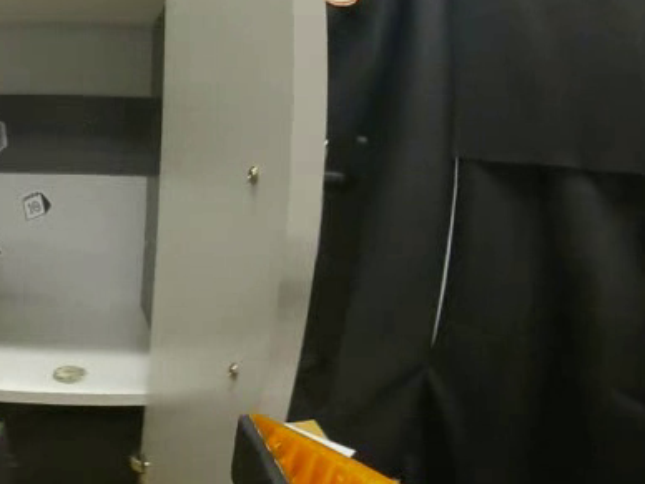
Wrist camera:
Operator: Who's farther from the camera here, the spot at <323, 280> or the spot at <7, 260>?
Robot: The spot at <323, 280>.
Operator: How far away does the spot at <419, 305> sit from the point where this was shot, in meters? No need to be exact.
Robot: 1.26 meters.
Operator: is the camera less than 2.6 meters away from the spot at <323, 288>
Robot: Yep.
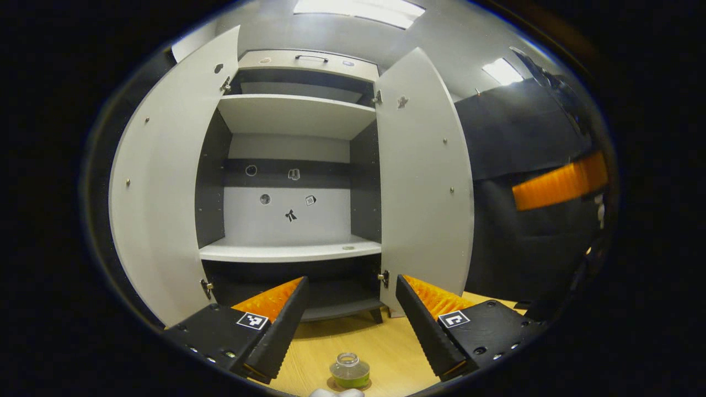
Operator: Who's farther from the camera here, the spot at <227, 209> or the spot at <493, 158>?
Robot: The spot at <493, 158>.
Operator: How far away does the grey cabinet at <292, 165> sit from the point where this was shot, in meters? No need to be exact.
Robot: 0.61 meters.
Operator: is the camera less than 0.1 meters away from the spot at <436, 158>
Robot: Nope.
